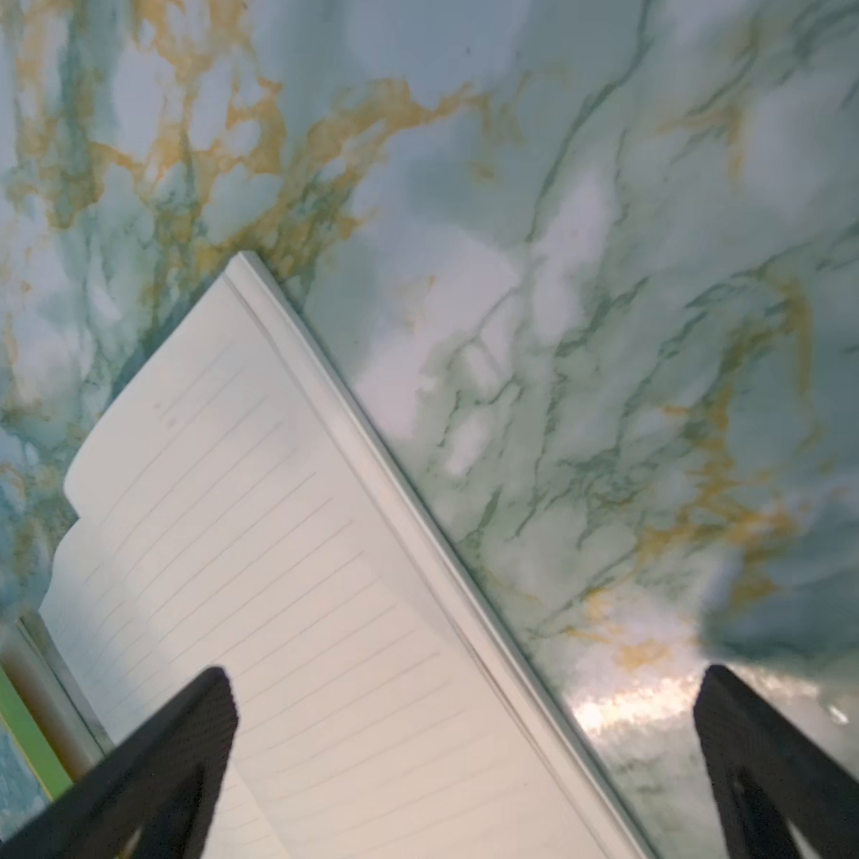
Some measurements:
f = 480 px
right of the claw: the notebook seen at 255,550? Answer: no
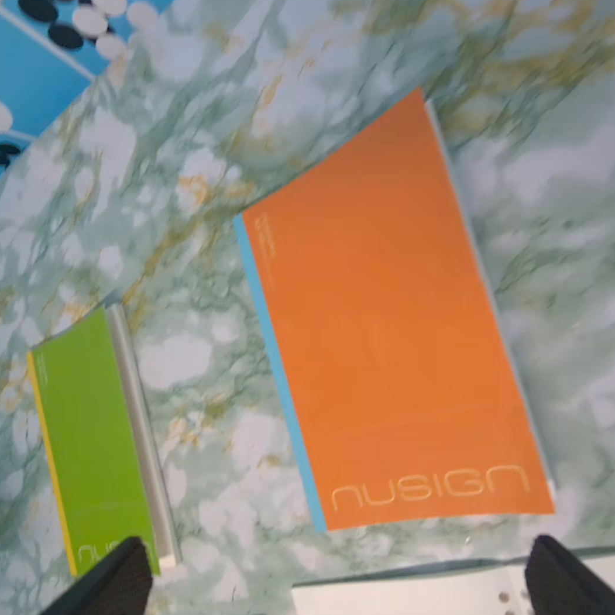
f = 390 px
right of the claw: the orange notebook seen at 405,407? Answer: yes
